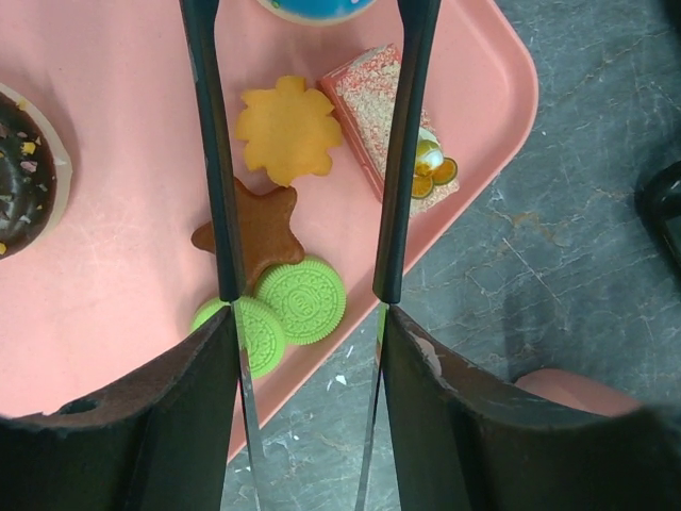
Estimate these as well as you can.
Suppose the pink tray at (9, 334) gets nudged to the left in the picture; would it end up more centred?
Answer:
no
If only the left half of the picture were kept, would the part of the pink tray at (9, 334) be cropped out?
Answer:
no
